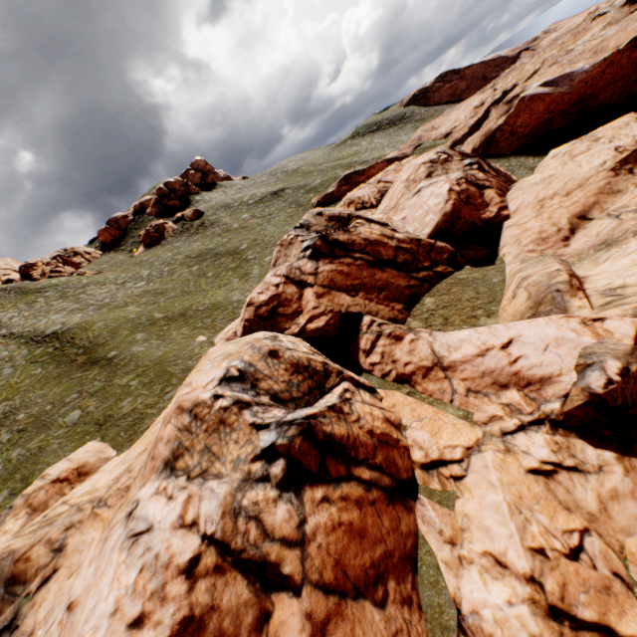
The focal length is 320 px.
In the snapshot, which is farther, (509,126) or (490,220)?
(509,126)

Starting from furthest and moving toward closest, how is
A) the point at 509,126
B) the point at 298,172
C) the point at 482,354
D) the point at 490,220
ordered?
1. the point at 298,172
2. the point at 509,126
3. the point at 490,220
4. the point at 482,354

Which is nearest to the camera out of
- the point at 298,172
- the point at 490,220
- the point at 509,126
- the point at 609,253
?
the point at 609,253

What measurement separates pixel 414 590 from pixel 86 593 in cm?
1028

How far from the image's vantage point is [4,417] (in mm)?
25188

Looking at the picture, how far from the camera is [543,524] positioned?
1006 cm

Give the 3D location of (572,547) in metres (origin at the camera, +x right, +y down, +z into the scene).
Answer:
(7.64, 6.89, 9.56)

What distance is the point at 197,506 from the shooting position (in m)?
9.62

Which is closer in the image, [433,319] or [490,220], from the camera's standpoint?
[433,319]

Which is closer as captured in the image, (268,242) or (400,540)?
(400,540)

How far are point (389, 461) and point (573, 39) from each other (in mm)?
76418

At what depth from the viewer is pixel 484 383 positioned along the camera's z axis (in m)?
14.8

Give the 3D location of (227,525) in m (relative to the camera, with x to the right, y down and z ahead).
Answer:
(-2.54, 5.76, 8.88)

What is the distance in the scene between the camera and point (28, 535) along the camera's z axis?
531 inches

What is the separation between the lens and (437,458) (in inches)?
519

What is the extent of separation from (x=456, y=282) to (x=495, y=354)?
8735mm

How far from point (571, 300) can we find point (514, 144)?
108ft

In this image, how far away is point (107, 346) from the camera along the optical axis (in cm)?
2986

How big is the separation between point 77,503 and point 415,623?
14732mm

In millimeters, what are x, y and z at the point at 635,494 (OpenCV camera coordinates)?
(10093, 5593, 10141)

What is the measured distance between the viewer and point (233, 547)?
8.66 m

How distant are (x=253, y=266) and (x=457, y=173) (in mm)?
22855

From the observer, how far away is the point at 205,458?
10.8m
